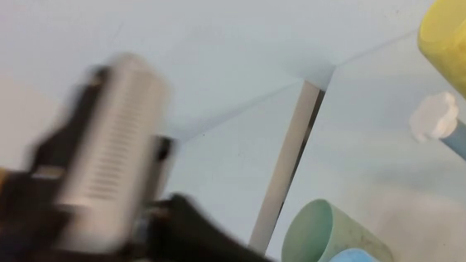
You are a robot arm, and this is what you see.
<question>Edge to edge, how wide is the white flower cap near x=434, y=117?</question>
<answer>2.6 cm.</answer>
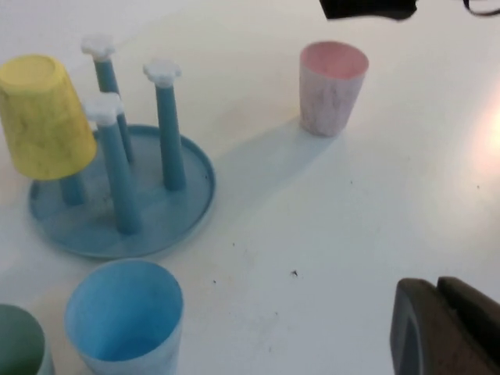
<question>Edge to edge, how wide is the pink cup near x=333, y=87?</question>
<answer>6.6 cm.</answer>
